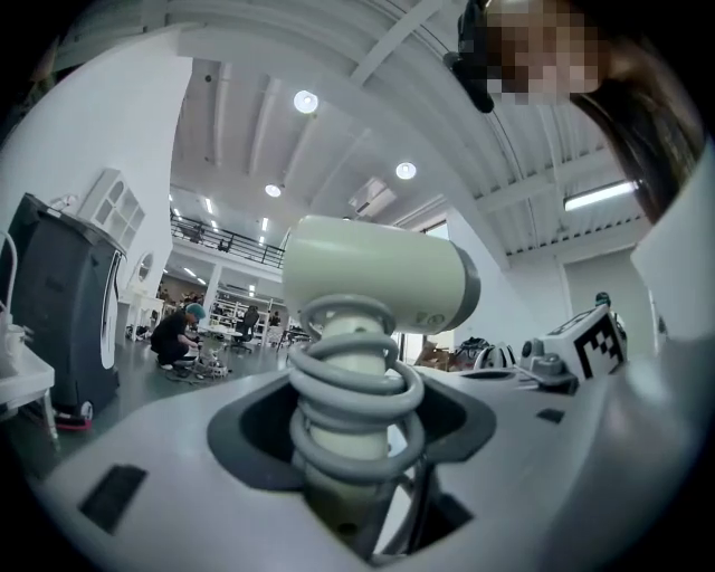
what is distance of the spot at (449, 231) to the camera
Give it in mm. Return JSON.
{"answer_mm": 4005}
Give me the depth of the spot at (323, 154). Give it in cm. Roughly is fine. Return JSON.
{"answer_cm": 435}
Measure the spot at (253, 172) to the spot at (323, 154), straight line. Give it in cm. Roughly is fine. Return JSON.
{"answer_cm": 281}
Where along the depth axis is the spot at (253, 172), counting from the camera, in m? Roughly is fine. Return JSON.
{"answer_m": 4.91}
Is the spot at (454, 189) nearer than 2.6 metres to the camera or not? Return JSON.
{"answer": true}
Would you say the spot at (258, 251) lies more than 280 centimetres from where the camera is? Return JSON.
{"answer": true}
